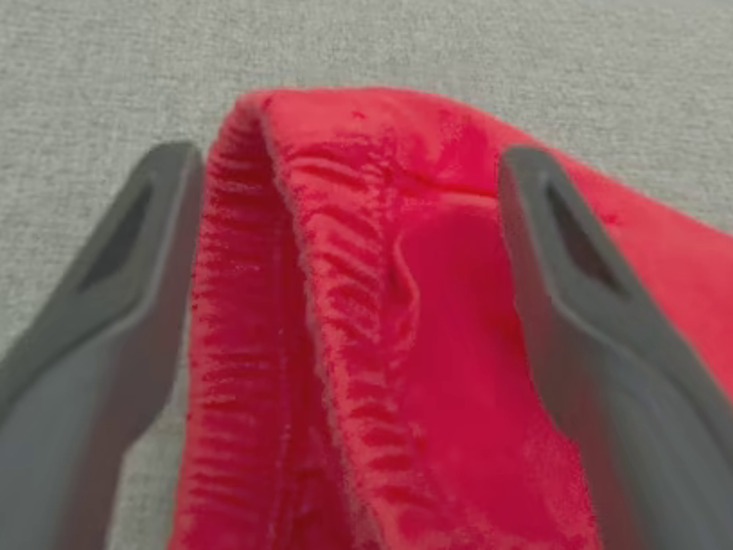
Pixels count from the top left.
### I want to know how far the point at (88, 166) is from the camera.
[1] 13.3 centimetres [2] 9.2 centimetres [3] 19.4 centimetres [4] 28.1 centimetres
3

### Between the point at (622, 54) and the point at (608, 148), what's the distance?
[1] 4.5 centimetres [2] 8.7 centimetres [3] 2.4 centimetres
1

### Which object, the point at (622, 54) or the point at (608, 374), has more distance to the camera?
[1] the point at (608, 374) [2] the point at (622, 54)
2

### Can you tell how far the point at (593, 337) is from the camera?
[1] 2.3 centimetres [2] 4.3 centimetres [3] 8.0 centimetres [4] 1.3 centimetres
3

### Is the point at (0, 132) less than 50 centimetres away from where the picture was taken?
[1] Yes [2] No
1

### I'm trying to figure out if the point at (608, 148) or the point at (130, 547) is closer to the camera. Which?
[1] the point at (130, 547) [2] the point at (608, 148)
1

